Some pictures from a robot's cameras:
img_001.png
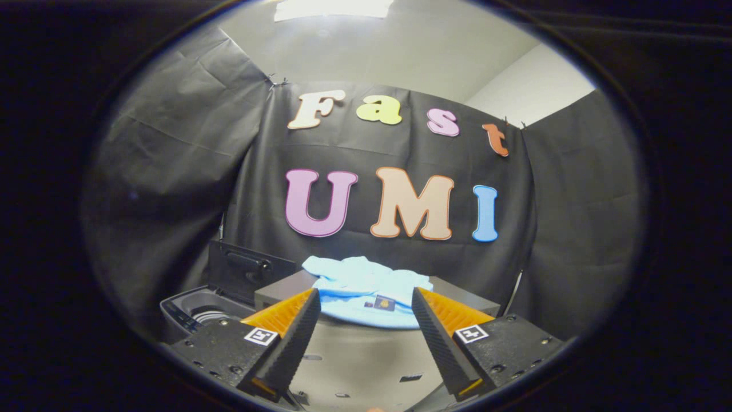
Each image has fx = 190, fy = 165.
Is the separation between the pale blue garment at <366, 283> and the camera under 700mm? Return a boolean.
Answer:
true
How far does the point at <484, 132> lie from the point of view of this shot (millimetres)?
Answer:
approx. 872mm
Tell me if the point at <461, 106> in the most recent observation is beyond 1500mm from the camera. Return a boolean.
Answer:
false
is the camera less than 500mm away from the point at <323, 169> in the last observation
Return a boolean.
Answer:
false
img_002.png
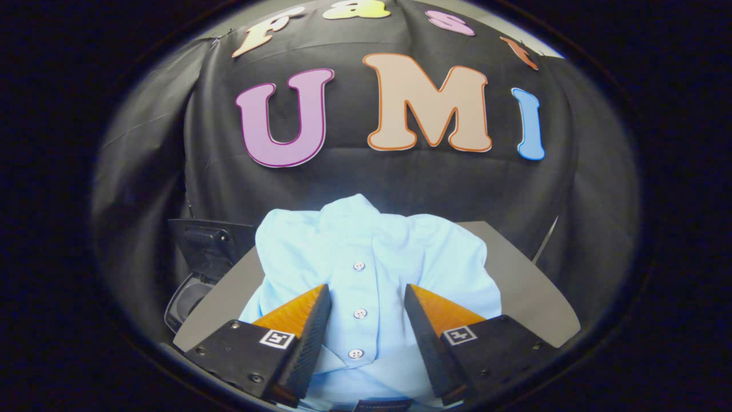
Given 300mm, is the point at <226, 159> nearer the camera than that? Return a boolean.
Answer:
false
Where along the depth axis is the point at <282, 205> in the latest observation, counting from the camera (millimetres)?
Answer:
approx. 516mm
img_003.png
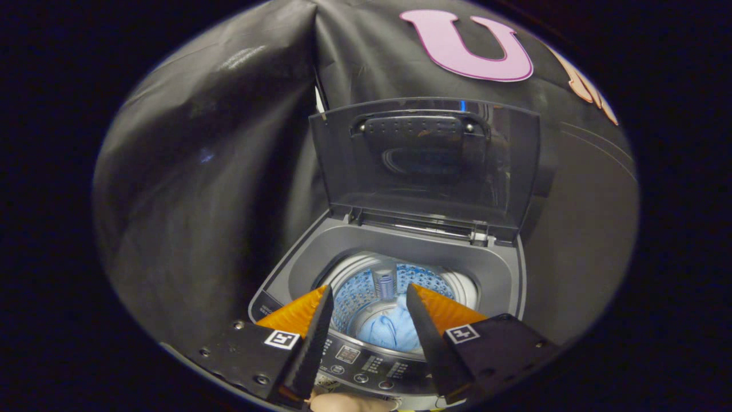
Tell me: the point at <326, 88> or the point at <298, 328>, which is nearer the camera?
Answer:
the point at <298, 328>
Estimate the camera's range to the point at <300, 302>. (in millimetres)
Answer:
approx. 114mm
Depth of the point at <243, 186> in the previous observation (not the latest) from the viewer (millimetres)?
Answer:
approx. 487mm
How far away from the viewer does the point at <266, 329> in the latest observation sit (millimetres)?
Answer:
approx. 64mm
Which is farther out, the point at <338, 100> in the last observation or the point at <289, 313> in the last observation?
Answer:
the point at <338, 100> in the last observation
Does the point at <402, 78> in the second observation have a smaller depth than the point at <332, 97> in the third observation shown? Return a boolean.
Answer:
true
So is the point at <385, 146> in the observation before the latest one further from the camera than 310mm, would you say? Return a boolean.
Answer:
true
